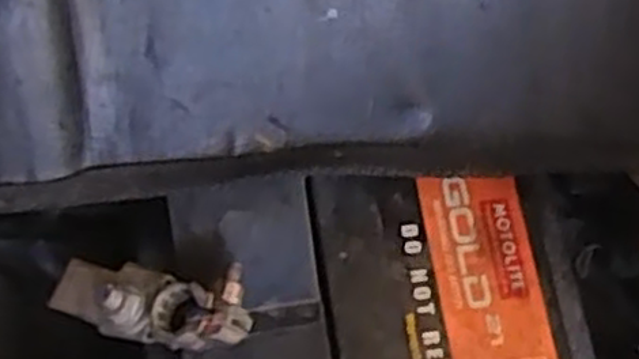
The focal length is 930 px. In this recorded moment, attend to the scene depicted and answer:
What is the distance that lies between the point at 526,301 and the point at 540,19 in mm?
106

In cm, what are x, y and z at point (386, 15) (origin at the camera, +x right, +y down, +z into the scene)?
(2.4, -5.9, 33.3)

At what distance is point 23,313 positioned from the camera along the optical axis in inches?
17.72

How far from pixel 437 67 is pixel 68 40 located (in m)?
0.130

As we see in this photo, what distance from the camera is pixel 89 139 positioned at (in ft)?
1.097

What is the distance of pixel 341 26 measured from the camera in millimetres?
334

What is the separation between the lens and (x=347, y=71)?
0.339 m

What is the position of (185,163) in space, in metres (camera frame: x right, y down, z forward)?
(-0.049, -0.006, 0.341)

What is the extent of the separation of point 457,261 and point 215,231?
93mm

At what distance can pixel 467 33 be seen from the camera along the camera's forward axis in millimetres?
335

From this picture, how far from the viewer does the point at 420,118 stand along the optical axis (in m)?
0.341

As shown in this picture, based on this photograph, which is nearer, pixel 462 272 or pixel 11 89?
pixel 11 89

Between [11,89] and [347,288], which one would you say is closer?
[11,89]

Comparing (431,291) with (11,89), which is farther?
(431,291)

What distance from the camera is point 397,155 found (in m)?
0.340

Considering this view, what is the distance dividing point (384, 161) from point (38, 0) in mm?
130

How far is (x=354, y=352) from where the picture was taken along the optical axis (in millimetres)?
343

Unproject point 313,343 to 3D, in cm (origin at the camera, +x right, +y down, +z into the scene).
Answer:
(-0.2, 6.0, 34.4)

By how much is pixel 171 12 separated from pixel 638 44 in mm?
167

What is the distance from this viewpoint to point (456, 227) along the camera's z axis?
35.9 centimetres

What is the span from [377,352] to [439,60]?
11.0 centimetres
